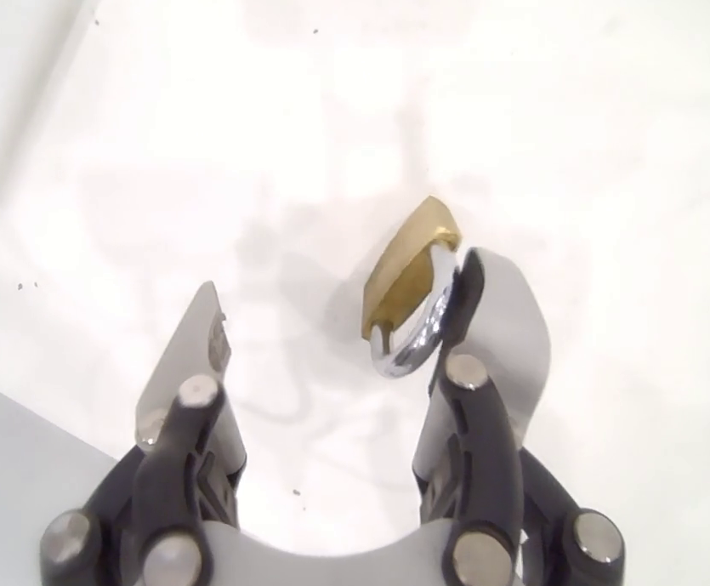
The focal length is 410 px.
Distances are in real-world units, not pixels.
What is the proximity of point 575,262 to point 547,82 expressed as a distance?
6.5cm

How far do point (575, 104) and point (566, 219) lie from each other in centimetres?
3.8

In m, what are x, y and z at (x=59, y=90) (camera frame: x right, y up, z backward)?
(-0.099, 0.068, -0.129)

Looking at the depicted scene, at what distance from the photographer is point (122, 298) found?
6.68 inches

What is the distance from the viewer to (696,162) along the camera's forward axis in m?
0.134

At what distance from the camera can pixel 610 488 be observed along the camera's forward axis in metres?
0.213

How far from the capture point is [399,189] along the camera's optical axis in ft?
0.467

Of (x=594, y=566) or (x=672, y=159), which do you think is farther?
(x=672, y=159)

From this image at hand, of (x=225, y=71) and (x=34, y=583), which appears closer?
(x=225, y=71)

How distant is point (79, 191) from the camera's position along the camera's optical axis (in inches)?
5.78

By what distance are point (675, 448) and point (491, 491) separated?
19.5cm

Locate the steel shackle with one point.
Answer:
(417,345)

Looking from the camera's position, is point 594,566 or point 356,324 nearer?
point 594,566

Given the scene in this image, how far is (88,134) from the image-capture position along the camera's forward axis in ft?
0.447

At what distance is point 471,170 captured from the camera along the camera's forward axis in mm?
138

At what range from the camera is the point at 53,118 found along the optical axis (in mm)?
134

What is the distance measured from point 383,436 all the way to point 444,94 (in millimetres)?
153

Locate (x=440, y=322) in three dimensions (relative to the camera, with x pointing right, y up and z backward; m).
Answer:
(0.020, -0.007, -0.094)

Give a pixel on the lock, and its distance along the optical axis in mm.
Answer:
(411, 264), 119 mm
